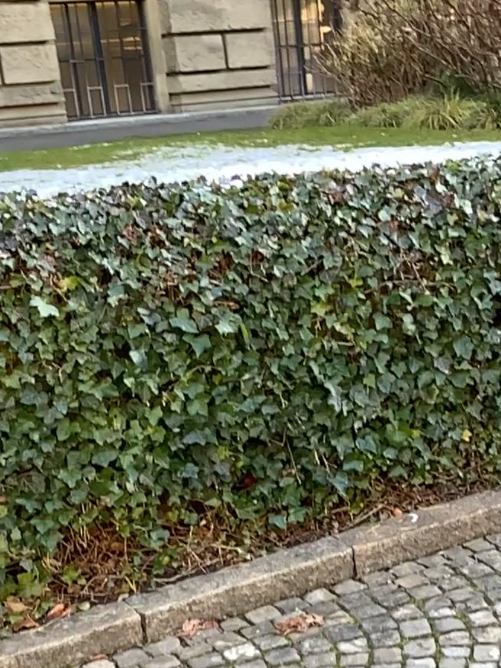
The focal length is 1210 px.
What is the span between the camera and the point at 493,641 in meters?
3.33

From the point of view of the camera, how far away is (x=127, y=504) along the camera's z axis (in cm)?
376

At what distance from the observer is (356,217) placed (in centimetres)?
417

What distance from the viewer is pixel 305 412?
403 cm

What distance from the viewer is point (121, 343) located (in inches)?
147

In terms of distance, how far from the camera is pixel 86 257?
374 cm

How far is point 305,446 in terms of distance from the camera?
4.05 meters

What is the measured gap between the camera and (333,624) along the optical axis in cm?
351

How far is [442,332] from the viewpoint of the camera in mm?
4298
